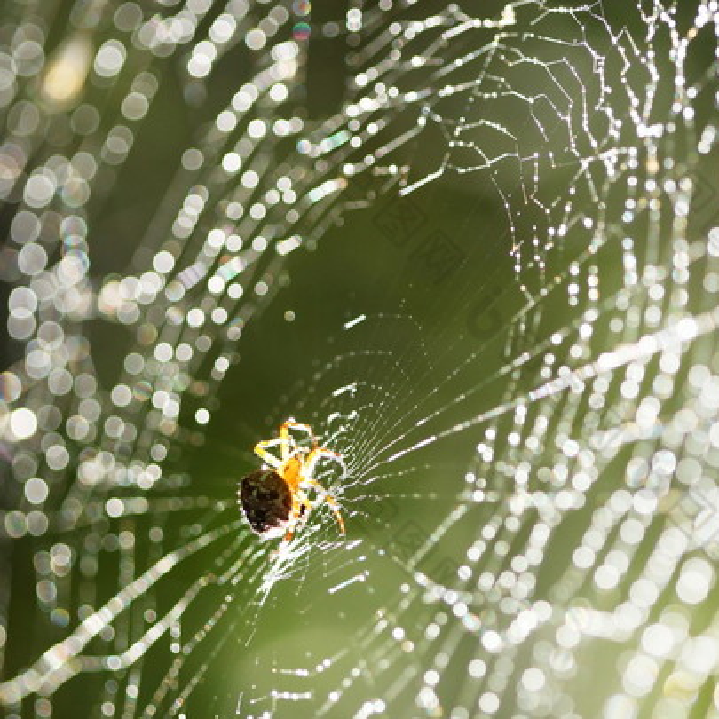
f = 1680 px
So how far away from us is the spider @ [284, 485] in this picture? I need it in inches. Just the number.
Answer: 7.3
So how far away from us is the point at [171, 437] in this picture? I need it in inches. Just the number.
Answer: 9.9
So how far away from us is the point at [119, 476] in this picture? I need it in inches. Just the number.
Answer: 10.1
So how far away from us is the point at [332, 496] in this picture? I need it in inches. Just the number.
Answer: 7.7
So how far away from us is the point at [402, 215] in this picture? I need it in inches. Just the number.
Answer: 7.3
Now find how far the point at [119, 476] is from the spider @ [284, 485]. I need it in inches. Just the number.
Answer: 3.1
